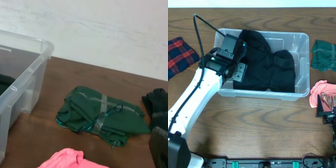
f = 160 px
> Along the line the hand is pointing, how far ahead of the fingertips does the green garment at column 103, row 116 lie? (in cm) Format: JSON
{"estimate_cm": 18.4}
> Would you say the green garment at column 103, row 116 is left or right of the gripper? Format: JSON
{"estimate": "right"}
